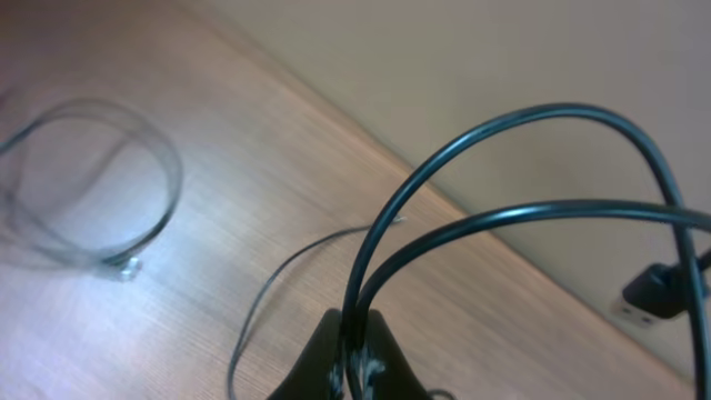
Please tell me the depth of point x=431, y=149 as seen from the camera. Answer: Looks like 15.2 inches.
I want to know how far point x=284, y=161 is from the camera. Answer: Around 15.6 inches.
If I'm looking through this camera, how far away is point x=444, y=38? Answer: That's 11.0 inches.
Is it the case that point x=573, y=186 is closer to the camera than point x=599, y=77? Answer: no
